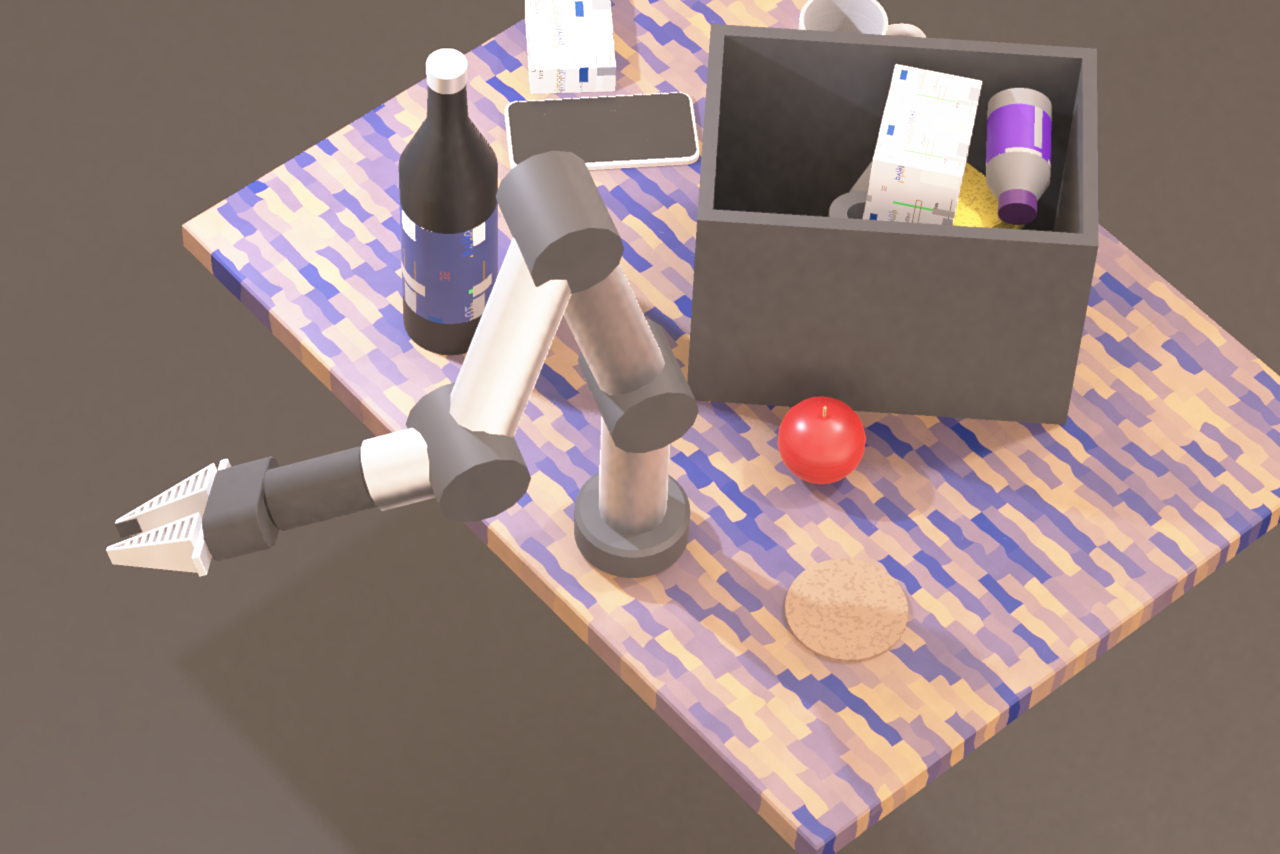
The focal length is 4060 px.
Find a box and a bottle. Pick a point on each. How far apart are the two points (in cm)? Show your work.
Box: at (570, 46), depth ≈ 338.6 cm
Bottle: at (1018, 152), depth ≈ 310.9 cm
Difference across the image ≈ 36.4 cm
Depth difference = 338.6 - 310.9 = 27.7 cm
Straight-line distance = √(difference across the image² + depth difference²) = √(36.4² + 27.7²) = 45.7 cm
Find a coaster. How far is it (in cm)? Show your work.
Location: (846, 610)
Edge pixels: (785, 610), (907, 610)
Span in pixels = 907 - 785 = 122 px
Actual span ≈ 9.3 cm
Distance from the camera = focal length × actual span / span in pixels = 4060 × 9.3 / 122 = 309.5 cm
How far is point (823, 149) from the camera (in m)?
3.241
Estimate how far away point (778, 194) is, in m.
3.288
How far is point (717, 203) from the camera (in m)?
3.302
